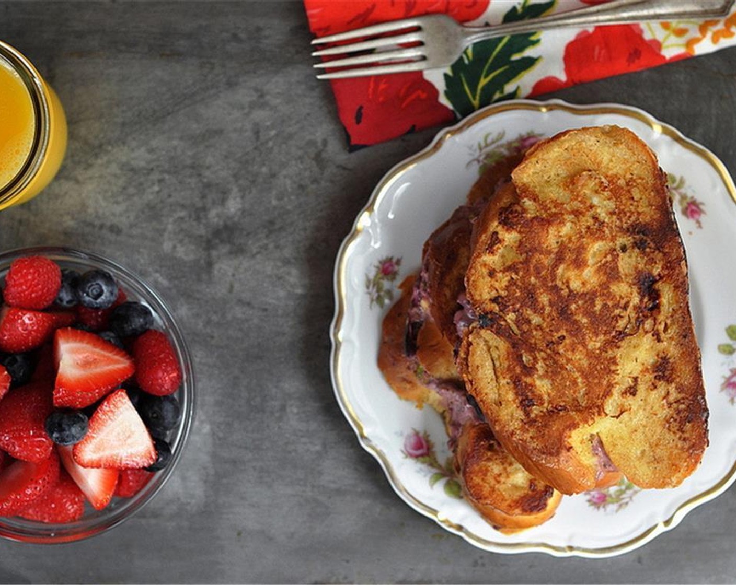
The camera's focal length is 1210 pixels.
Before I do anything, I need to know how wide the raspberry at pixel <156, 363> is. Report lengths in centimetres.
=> 1.7 centimetres.
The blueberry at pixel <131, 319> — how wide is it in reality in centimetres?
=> 1.8 centimetres.
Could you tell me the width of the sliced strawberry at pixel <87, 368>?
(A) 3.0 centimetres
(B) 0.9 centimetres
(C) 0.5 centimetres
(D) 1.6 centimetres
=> (A) 3.0 centimetres
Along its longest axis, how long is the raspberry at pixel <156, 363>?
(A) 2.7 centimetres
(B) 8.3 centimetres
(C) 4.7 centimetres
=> (A) 2.7 centimetres
